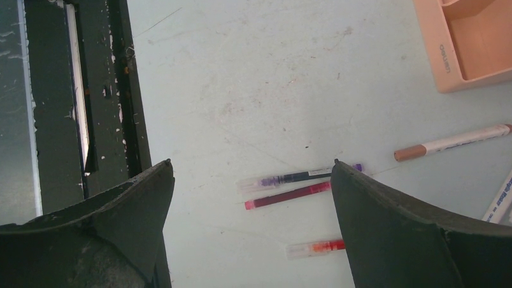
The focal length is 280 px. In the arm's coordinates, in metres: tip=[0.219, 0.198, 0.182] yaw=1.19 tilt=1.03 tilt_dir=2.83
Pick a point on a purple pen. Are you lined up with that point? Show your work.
Purple pen: at (249, 185)
Going straight down, the gripper lands at: (268, 169)
Offset right in the image ≈ -0.023 m
Offset up in the image ≈ -0.019 m
Image right, in the arm's axes = (cos(yaw), sin(yaw)) = (cos(1.19), sin(1.19)) = (0.372, 0.928)
Image up, in the arm's axes = (-sin(yaw), cos(yaw)) = (-0.928, 0.372)
Move = offset right * image right + offset up * image up = -0.023 * (0.372, 0.928) + (-0.019) * (-0.928, 0.372) = (0.009, -0.028) m
Goal = tip + move = (0.219, 0.198) + (0.009, -0.028) = (0.228, 0.170) m
Distance to move = sqrt(0.009^2 + (-0.028)^2) = 0.029 m
Lined up (within 0.02 m)? 0.029 >= 0.02, so no
